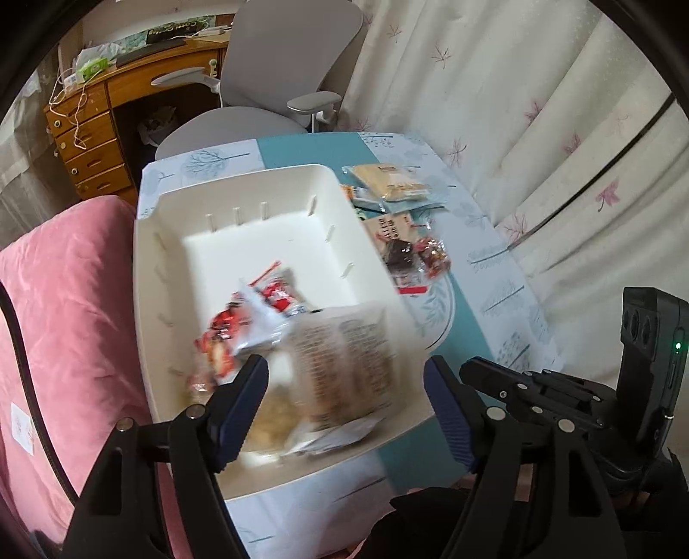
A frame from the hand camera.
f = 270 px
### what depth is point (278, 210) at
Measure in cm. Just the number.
35.5

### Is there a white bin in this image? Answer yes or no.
Yes.

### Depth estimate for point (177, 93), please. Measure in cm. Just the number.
97.4

